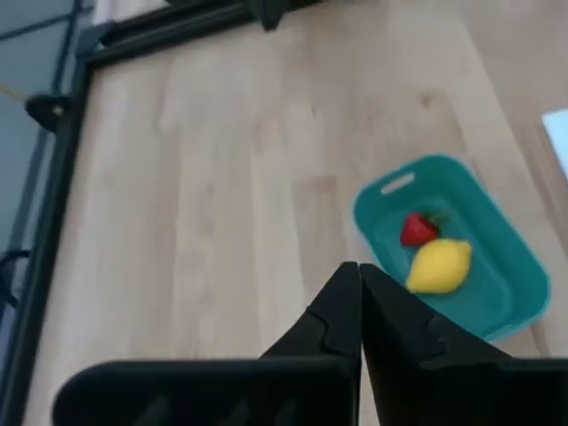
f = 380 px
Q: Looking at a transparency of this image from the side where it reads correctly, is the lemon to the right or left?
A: Right.
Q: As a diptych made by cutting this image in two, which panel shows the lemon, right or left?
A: Right.
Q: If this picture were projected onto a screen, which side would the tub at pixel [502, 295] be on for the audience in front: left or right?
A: Right.
